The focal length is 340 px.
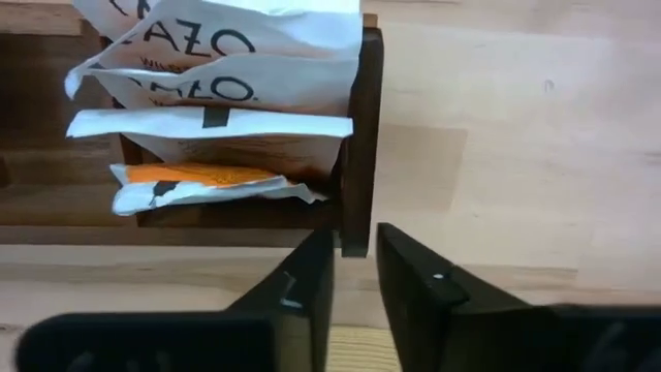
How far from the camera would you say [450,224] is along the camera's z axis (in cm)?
18.5

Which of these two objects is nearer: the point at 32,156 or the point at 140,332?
the point at 140,332

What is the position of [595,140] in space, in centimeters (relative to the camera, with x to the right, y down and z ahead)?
(13.9, -2.4, 17.1)

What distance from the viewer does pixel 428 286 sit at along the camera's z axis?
0.212ft

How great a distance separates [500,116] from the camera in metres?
0.16

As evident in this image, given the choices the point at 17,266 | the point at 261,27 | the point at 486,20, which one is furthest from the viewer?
the point at 17,266

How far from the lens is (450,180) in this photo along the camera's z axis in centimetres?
17.4

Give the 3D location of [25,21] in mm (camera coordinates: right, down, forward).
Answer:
(-119, -64, 129)

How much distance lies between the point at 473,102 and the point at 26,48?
19.4cm

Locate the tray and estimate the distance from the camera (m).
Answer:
(360,134), 0.104 m

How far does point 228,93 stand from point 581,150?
0.18m

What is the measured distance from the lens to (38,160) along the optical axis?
0.496 feet

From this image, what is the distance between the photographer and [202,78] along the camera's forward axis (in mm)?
90

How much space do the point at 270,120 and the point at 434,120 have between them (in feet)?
0.32

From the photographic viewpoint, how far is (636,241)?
197 mm

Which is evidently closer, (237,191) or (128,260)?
(237,191)

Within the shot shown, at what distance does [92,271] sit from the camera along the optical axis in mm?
185

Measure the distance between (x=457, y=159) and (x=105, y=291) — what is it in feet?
0.69
